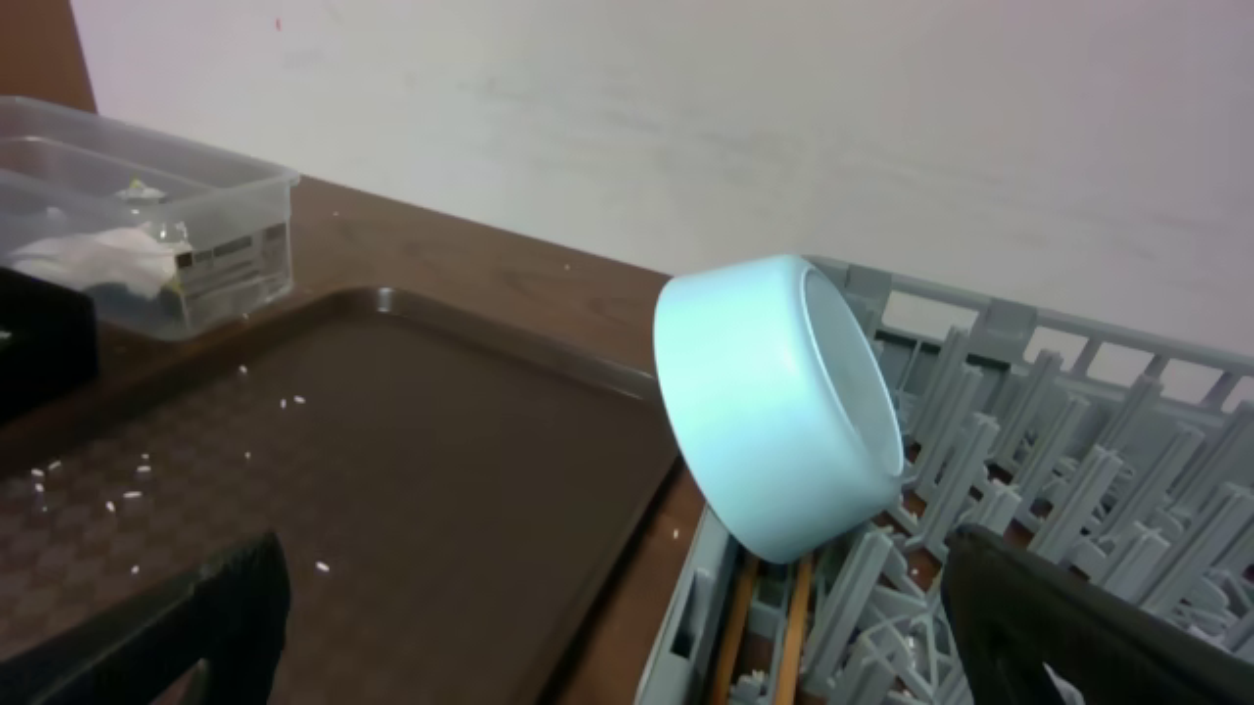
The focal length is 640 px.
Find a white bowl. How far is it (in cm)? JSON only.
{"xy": [780, 414], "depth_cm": 19.7}
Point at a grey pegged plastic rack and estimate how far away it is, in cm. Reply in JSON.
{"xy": [1100, 469], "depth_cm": 29.0}
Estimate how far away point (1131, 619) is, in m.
0.064
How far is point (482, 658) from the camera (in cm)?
26.1
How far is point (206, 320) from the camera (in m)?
0.439
